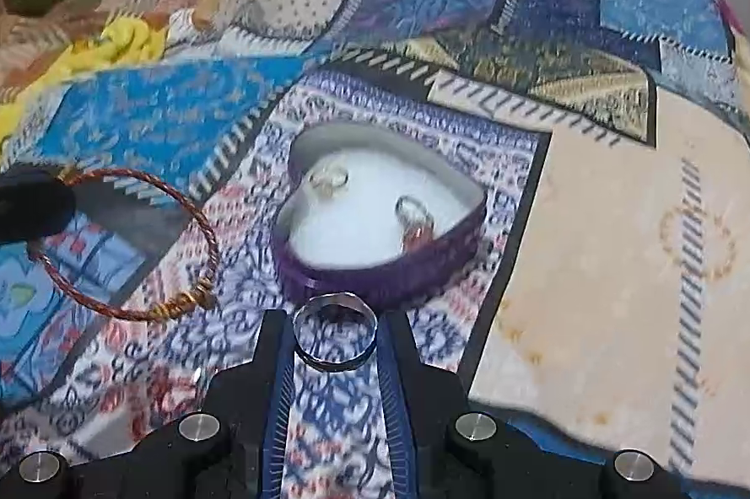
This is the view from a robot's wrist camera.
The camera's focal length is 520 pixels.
Which has the larger distance to the camera, the purple heart-shaped box or the yellow cloth at <130, 40>?
A) the purple heart-shaped box
B) the yellow cloth

B

What's the camera's distance to the patterned bedspread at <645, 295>?
A) 478 millimeters
B) 222 millimeters

B

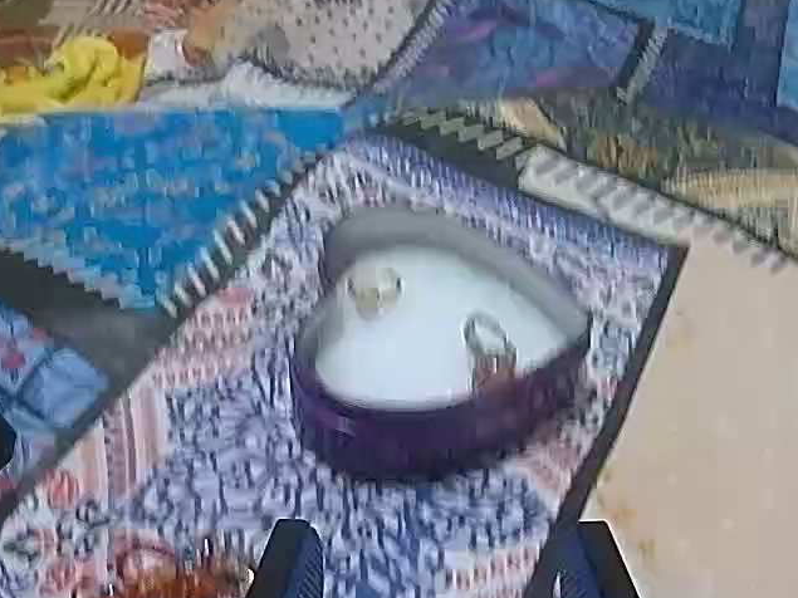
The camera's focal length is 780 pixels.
Which has the larger distance to the camera, the purple heart-shaped box or the yellow cloth at <89, 70>?
A) the purple heart-shaped box
B) the yellow cloth

B

